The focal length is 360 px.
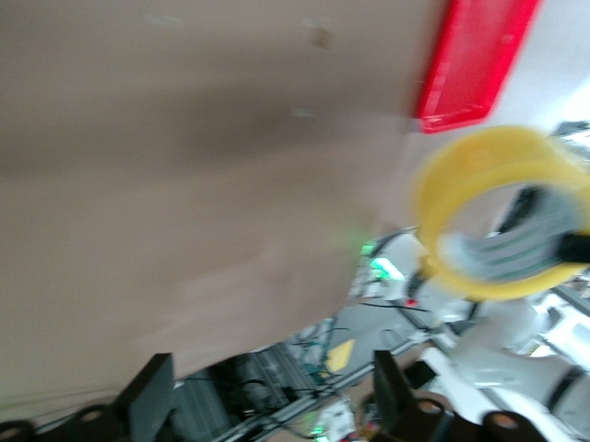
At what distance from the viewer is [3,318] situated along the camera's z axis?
19.47 inches

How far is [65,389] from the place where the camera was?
2.088 feet

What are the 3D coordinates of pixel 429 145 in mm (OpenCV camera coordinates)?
(309, -189, 838)

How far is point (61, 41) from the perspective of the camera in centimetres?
36.3

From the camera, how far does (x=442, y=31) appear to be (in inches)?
25.65

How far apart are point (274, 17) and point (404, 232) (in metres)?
0.710

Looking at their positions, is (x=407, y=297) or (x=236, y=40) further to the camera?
(x=407, y=297)

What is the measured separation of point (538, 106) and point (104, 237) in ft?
3.868

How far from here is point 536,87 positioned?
0.966m

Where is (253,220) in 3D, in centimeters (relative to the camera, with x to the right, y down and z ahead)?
(-8.1, -0.8, 66.0)

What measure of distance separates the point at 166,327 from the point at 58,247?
279 mm

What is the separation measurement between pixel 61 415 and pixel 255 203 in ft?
1.790

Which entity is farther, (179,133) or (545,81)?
(545,81)

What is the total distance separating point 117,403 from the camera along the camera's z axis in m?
0.116

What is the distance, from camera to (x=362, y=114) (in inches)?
25.99

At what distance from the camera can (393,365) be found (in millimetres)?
134

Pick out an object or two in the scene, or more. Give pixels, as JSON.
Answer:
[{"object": "tape", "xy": [479, 174]}]

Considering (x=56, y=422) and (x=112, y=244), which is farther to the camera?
(x=56, y=422)
